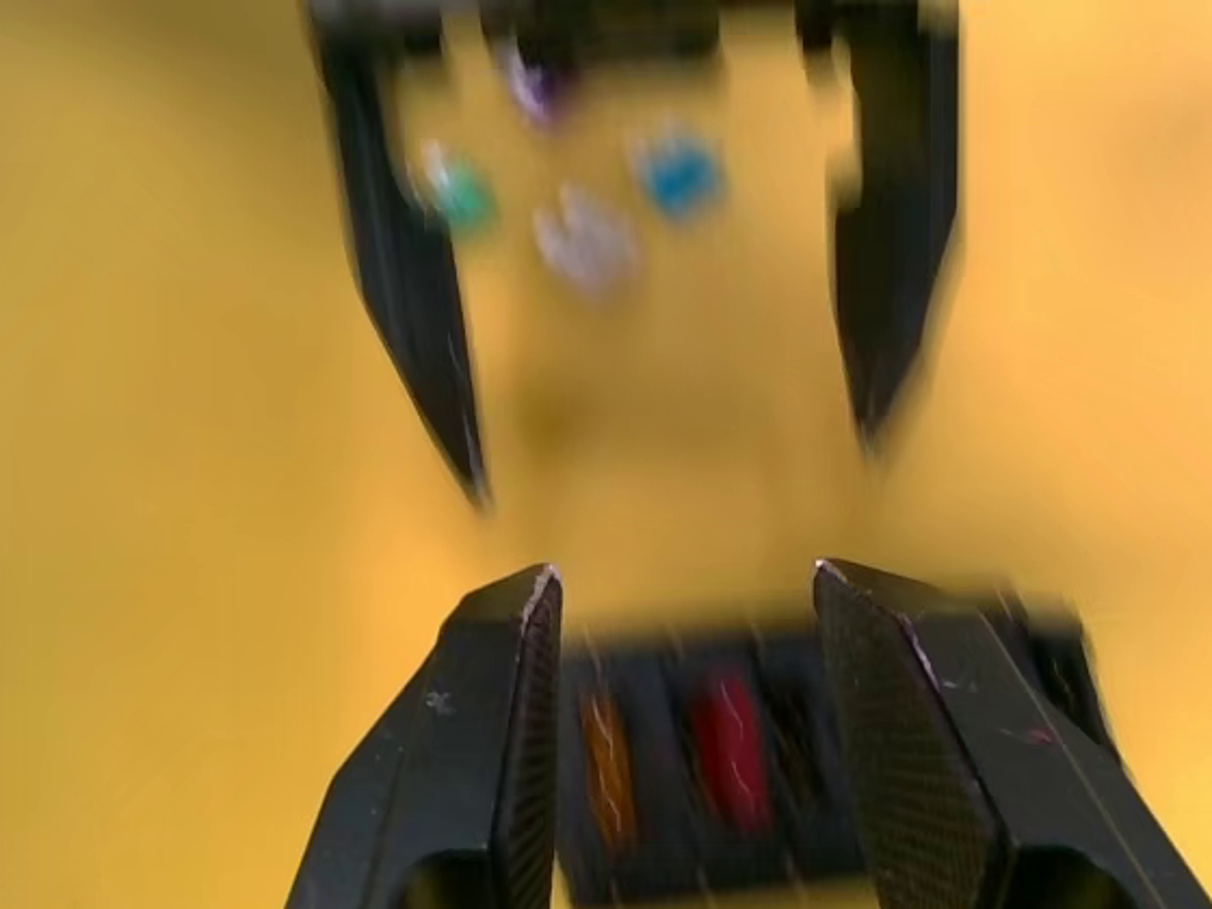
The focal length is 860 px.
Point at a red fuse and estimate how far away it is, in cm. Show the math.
Position in the image: (726, 713)
Edge pixels: (718, 677), (741, 829)
Size in the image = √((741 - 718)² + (829 - 677)²) = 154 px
Physical size ≈ 2.5 cm
Distance from the camera = focal length · physical size / size in the image = 860 · 2.5 / 154 = 14.0 cm
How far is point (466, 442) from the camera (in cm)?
14.4
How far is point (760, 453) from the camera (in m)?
0.180
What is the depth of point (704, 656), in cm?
15.2
